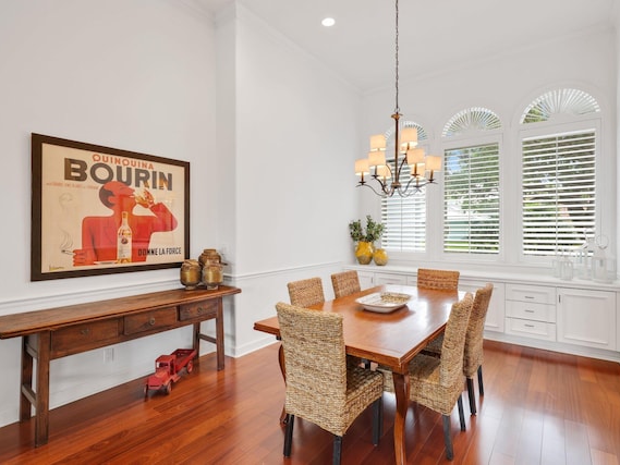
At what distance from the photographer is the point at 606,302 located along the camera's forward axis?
3.63 metres

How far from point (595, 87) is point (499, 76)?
1.07 m

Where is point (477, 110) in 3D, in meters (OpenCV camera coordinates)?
(2.35, -1.71, 4.92)

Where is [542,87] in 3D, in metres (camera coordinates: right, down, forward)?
(2.91, -1.81, 4.39)

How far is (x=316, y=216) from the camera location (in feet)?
16.4

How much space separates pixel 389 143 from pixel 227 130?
2.88 m

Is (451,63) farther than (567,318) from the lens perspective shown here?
Yes

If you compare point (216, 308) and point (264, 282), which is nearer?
point (216, 308)

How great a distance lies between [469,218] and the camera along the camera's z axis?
493 cm

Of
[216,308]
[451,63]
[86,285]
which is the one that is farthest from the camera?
[451,63]

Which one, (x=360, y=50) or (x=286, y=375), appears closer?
(x=286, y=375)

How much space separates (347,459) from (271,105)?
3.64 meters

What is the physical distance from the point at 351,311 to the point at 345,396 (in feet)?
2.75

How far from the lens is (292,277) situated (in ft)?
14.9

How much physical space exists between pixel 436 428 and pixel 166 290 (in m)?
2.64

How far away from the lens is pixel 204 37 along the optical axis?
3.82 m

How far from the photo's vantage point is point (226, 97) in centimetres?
385

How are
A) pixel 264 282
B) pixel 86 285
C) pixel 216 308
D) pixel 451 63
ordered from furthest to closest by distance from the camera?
pixel 451 63, pixel 264 282, pixel 216 308, pixel 86 285

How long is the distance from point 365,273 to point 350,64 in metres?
3.05

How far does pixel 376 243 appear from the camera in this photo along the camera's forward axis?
5.80 metres

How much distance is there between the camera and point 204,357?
149 inches

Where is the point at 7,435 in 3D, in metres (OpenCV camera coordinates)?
(-2.04, 1.37, 2.38)

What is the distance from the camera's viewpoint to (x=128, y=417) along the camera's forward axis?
103 inches
